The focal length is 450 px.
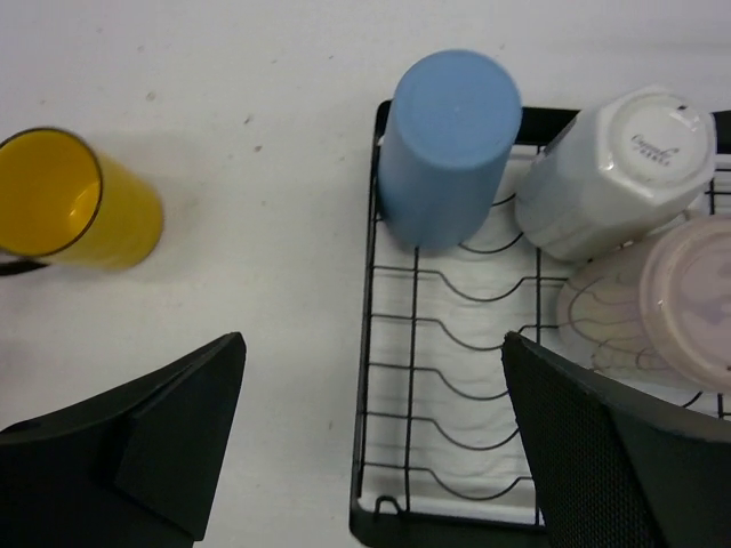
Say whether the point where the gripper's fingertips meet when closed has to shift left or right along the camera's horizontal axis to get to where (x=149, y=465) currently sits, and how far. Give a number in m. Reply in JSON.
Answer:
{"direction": "left", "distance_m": 0.043}

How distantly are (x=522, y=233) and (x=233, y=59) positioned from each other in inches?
11.24

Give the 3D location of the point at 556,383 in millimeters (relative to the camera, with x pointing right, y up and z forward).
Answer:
(42, -24, 103)

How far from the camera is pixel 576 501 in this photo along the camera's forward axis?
3.72 inches

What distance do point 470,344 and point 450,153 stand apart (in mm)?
180

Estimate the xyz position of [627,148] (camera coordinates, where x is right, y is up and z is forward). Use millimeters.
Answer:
(125, 65, 219)

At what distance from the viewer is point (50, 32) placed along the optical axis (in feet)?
1.306

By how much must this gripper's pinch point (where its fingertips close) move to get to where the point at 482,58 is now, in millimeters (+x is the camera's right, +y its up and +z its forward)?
(52, 122, 60)

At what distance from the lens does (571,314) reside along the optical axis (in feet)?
0.965

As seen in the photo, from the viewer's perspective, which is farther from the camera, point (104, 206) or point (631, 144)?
point (104, 206)

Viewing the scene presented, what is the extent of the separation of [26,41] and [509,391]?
503 mm

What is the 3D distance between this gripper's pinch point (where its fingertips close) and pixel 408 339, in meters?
0.197

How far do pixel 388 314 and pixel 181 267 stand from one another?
0.174 meters

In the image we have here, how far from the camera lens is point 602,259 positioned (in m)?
0.275

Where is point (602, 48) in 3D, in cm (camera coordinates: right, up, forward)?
(19.0, 19.4, 37.1)

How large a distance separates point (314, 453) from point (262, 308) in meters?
0.119

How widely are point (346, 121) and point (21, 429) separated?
0.342m

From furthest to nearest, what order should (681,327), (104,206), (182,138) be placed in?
1. (182,138)
2. (104,206)
3. (681,327)

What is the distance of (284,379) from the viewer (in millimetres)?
350

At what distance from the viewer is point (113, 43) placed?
15.50 inches

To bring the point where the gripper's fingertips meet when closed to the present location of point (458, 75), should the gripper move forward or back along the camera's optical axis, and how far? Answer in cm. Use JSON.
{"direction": "forward", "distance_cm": 5.9}

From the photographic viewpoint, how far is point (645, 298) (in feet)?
0.668

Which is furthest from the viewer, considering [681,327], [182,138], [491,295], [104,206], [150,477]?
[182,138]

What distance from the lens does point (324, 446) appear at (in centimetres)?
34.2

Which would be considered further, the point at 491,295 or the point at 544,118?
the point at 491,295

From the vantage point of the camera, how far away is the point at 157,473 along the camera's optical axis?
0.299ft

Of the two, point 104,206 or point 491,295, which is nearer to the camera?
point 104,206
